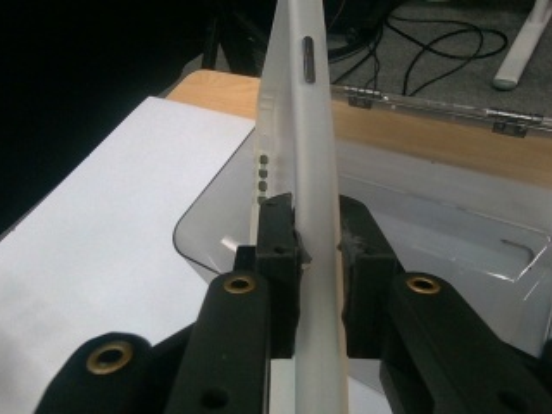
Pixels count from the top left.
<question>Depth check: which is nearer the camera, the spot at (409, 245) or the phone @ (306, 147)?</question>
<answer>It looks like the phone @ (306, 147) is nearer.</answer>
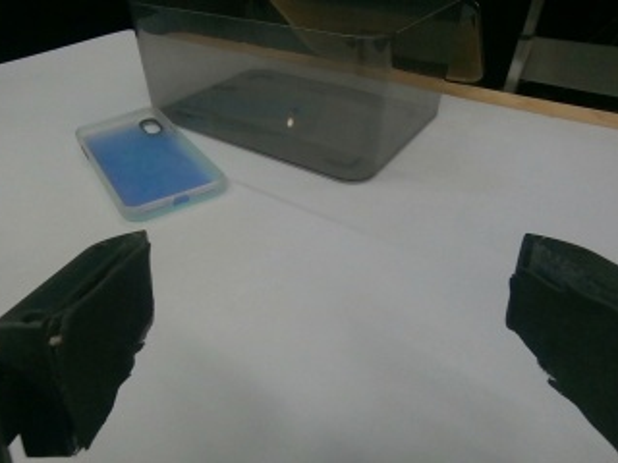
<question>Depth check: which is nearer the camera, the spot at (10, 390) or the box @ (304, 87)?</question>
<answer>It looks like the spot at (10, 390) is nearer.</answer>
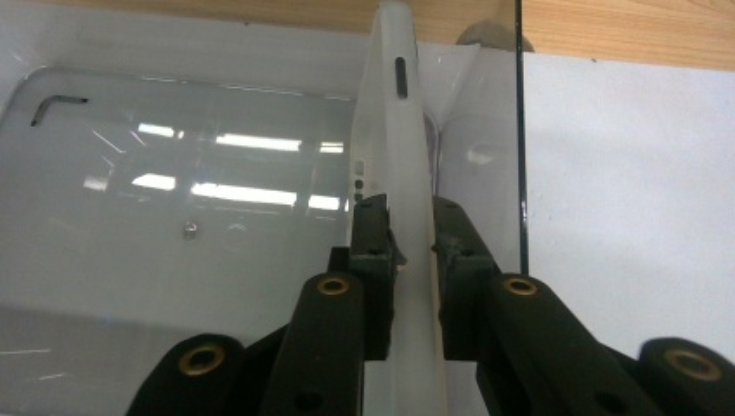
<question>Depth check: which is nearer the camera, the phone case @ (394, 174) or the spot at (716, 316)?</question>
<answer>It looks like the phone case @ (394, 174) is nearer.</answer>
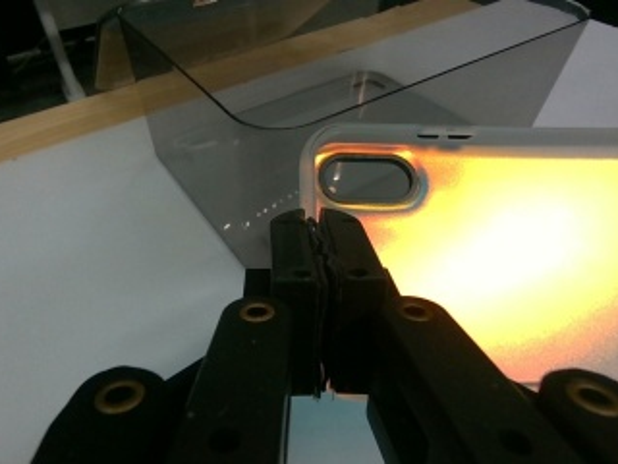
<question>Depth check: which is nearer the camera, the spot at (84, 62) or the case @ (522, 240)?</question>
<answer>It looks like the case @ (522, 240) is nearer.</answer>
